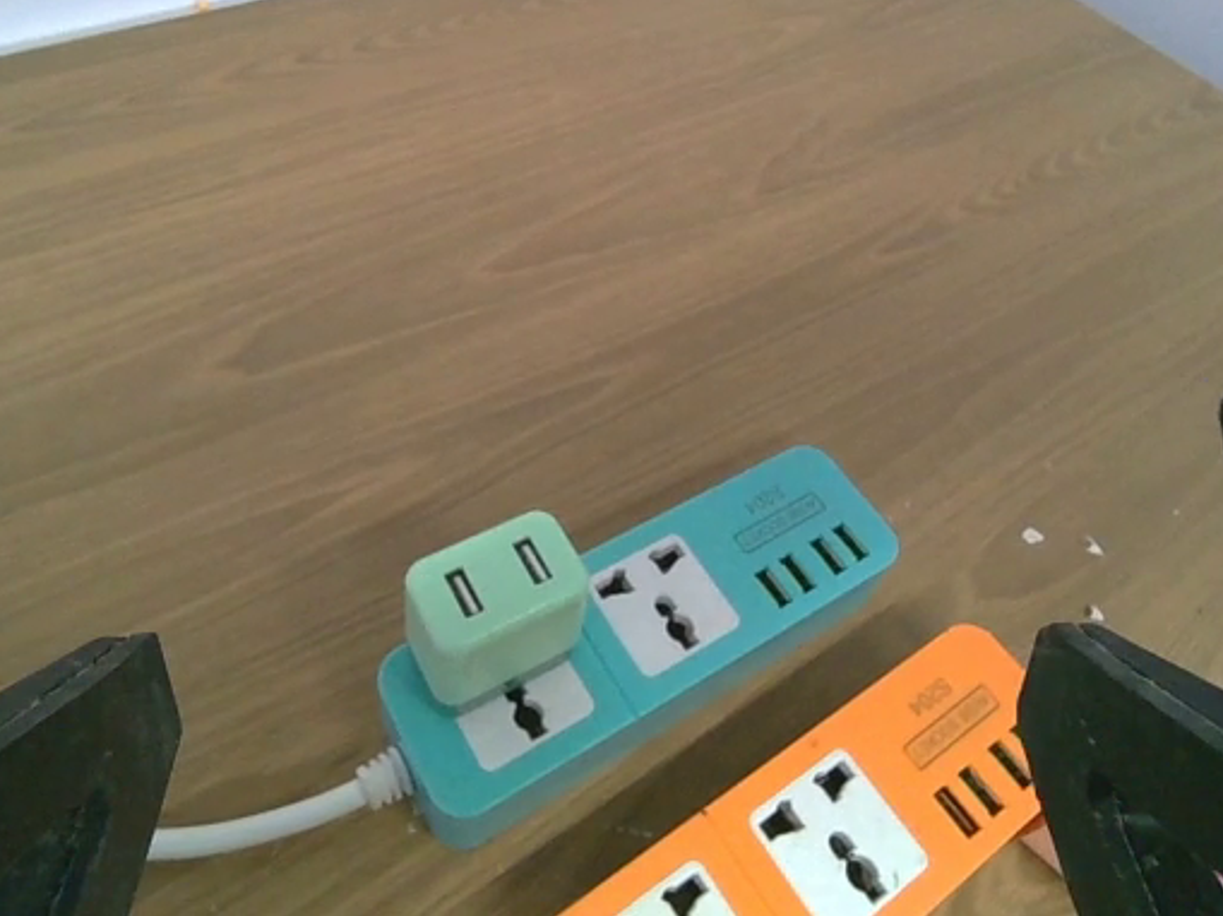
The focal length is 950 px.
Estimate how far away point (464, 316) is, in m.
0.371
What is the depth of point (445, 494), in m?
0.319
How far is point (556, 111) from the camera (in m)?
0.460
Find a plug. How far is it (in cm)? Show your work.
Location: (493, 602)
Edges: (411, 646), (586, 571)
Size in pixels = √((586 − 411)² + (646 − 571)²) = 190 px
Physical size ≈ 4.4 cm
Distance = focal length × physical size / size in pixels = 950 × 4.4 / 190 = 22.0 cm
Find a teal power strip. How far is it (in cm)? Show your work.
Location: (702, 595)
Edges: (585, 554), (683, 714)
Size in pixels = √((683 − 585)² + (714 − 554)²) = 188 px
Physical size ≈ 5.2 cm
Distance = focal length × physical size / size in pixels = 950 × 5.2 / 188 = 26.3 cm
